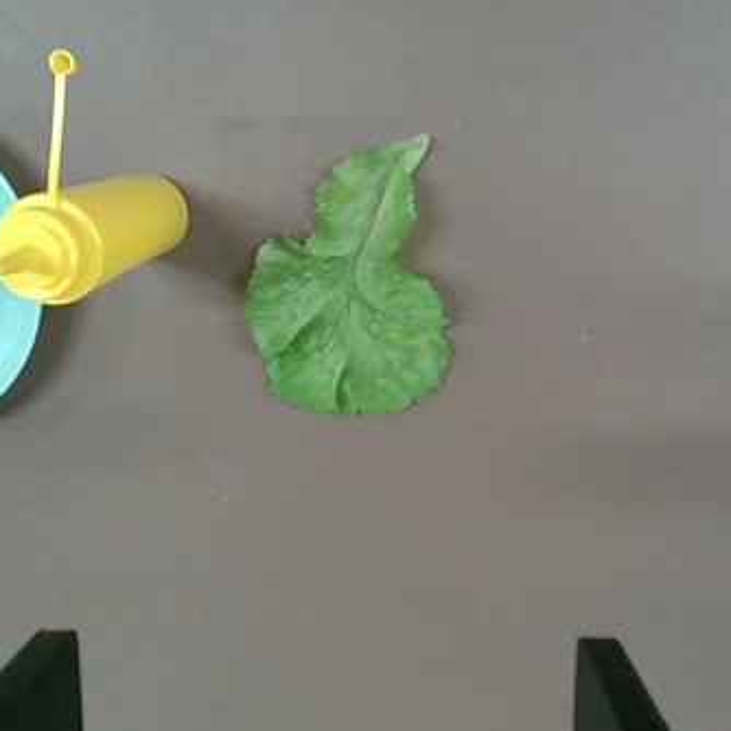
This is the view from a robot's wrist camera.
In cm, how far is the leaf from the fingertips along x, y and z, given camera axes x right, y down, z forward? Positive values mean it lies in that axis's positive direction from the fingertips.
(-1.4, -7.1, 33.2)

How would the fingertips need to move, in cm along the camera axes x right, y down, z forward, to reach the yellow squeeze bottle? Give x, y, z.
(-12.5, -10.2, 18.5)

